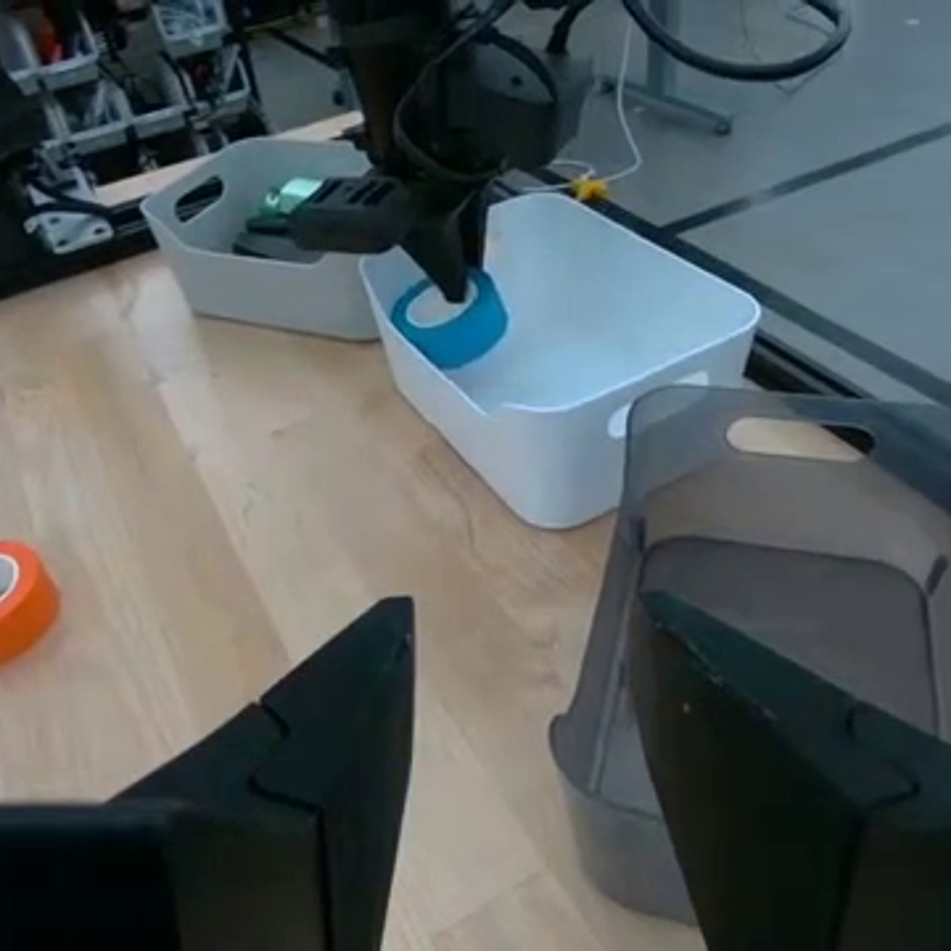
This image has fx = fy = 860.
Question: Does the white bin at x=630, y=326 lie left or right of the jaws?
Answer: Right

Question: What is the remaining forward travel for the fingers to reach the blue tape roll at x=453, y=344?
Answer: 15.1 inches

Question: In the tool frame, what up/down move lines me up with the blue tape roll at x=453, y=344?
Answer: 1.7 inches down

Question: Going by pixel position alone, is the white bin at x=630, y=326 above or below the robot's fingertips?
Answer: Above

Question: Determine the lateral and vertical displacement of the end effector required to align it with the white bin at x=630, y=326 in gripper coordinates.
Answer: 4.1 inches right, 1.5 inches down

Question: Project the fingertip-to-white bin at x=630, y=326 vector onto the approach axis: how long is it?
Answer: 16.1 inches

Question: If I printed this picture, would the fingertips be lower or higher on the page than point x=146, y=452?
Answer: Lower

